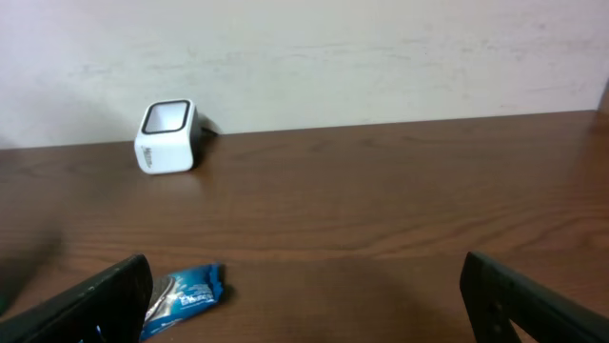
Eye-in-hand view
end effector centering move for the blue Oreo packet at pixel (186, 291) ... Left: 10 centimeters; down: 13 centimeters.
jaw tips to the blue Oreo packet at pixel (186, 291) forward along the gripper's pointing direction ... 13 centimeters.
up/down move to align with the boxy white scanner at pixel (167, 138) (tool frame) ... Down: 8 centimeters.
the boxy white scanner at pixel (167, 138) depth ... 48 centimeters.
